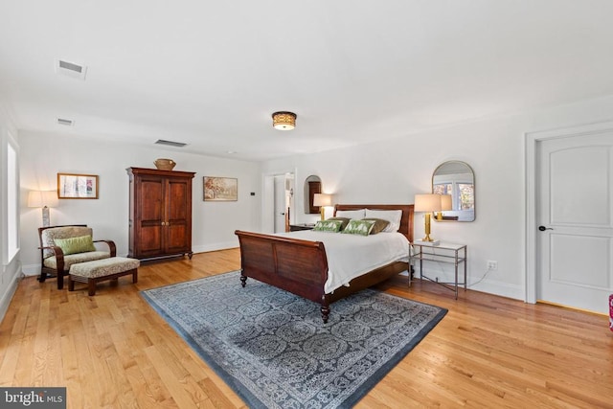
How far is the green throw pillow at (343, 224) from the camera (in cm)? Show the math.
Edge pixels: (330, 218), (344, 229)
Physical span ≈ 29.8 cm
Span in the image = √((344 − 330)² + (229 − 218)²) = 18 px
Focal length ≈ 280 px
Depth = focal length × physical span ÷ span in the image = 280 × 29.8 ÷ 18 = 463.6 cm
